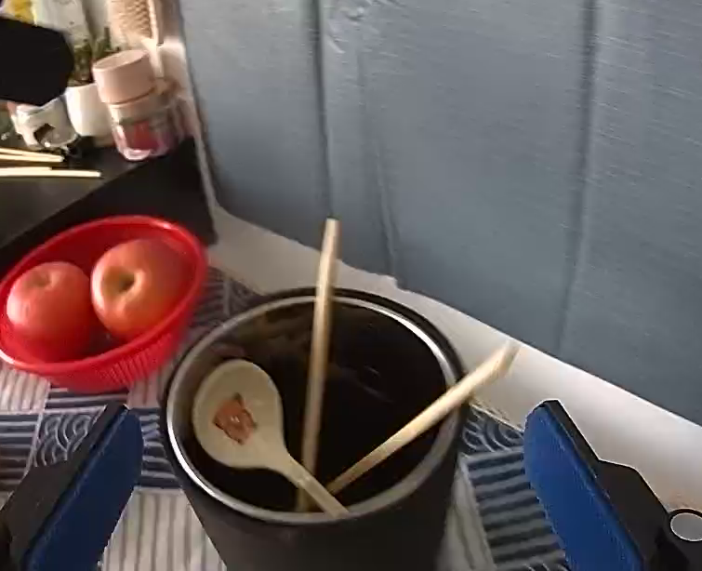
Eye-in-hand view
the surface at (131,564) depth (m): 0.29
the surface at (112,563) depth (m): 0.29
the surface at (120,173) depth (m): 0.52
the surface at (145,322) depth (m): 0.38
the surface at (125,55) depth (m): 0.51
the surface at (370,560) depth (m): 0.17
